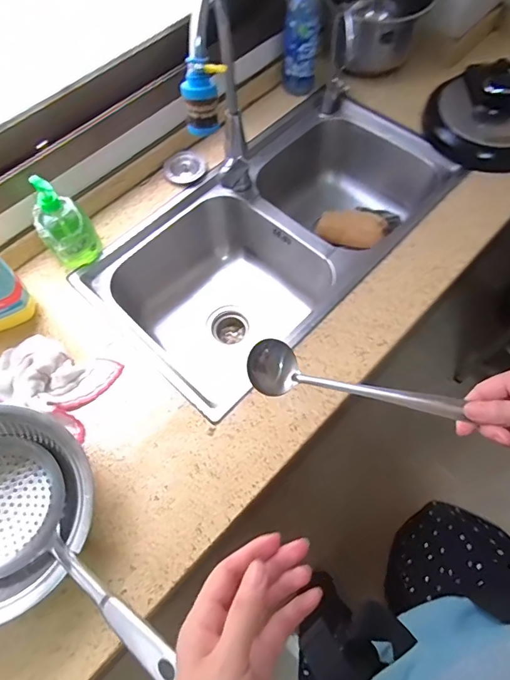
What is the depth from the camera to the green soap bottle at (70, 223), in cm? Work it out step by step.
Edge pixels: (29, 178), (92, 262)
Real size across the view ≈ 18.0 cm
Size in the image = √((92 - 29)² + (262 - 178)²) = 105 px
Focal length ≈ 420 px
Depth = focal length × real size / size in the image = 420 × 18.0 / 105 = 72.0 cm
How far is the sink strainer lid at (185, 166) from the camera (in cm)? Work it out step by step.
Edge pixels: (162, 168), (207, 168)
Real size across the view ≈ 9.3 cm
Size in the image = 207 - 162 = 45 px
Depth = focal length × real size / size in the image = 420 × 9.3 / 45 = 86.8 cm
